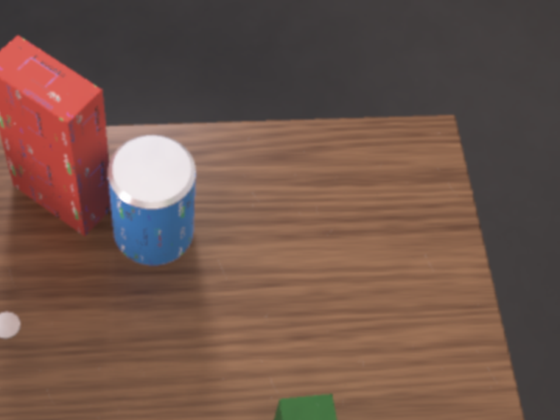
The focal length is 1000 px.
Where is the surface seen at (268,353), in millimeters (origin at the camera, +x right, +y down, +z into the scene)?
(-10, 126, 880)

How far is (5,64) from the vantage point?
2.592 feet

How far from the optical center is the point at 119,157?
0.839 metres

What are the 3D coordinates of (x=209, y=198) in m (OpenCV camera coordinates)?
(-0.068, -0.011, 0.955)

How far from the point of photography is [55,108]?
0.773m

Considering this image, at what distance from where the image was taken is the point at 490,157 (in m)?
1.915

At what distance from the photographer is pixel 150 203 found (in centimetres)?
82.0

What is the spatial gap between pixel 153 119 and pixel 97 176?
1034mm

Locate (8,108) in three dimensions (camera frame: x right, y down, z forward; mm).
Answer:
(-225, -84, 815)

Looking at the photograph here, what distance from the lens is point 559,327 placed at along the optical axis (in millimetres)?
1746

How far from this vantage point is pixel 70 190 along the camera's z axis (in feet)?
2.825

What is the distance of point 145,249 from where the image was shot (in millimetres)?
883

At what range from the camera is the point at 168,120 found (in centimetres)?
189.2
